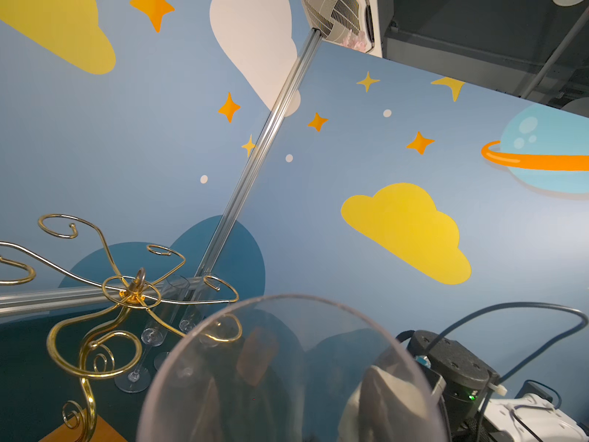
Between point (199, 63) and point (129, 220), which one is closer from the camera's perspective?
point (199, 63)

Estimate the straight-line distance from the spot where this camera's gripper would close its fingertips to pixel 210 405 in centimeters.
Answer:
4.3

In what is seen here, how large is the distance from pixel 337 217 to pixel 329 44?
0.48 meters

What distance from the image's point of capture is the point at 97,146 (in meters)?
0.46

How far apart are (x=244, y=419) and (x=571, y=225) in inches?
30.29

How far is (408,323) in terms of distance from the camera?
0.65 metres

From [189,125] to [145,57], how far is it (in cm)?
15.0

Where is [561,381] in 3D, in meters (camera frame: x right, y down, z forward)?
(0.584, 0.328, 0.538)

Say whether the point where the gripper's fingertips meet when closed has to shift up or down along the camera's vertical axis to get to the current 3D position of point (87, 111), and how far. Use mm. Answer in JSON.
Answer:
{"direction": "up", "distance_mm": 232}

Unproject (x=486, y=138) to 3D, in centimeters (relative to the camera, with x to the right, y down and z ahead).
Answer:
(45.4, -18.1, 62.4)

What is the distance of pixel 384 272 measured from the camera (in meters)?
0.68

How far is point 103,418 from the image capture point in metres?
0.39

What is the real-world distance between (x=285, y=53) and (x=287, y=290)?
64.7 cm

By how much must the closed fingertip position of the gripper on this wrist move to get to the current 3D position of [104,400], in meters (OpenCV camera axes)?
(-0.346, 0.249, 0.326)

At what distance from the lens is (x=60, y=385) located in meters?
0.40

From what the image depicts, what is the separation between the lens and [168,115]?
54.3cm

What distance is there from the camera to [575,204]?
22.00 inches

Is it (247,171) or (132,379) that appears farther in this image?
(247,171)

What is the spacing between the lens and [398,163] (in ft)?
2.26

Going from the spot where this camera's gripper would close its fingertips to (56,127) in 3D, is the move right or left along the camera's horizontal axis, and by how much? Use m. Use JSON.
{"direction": "left", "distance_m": 0.388}

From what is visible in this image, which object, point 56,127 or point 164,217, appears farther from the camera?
point 164,217

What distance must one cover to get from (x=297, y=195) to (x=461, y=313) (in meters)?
0.52

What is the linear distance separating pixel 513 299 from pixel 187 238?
0.88m

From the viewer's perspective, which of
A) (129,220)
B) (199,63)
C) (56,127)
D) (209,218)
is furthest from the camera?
(209,218)

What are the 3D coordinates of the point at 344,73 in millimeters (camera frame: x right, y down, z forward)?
(142, -398, 760)

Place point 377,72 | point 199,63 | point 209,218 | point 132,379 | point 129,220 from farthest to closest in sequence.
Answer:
point 209,218
point 377,72
point 129,220
point 199,63
point 132,379

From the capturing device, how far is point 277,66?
732 mm
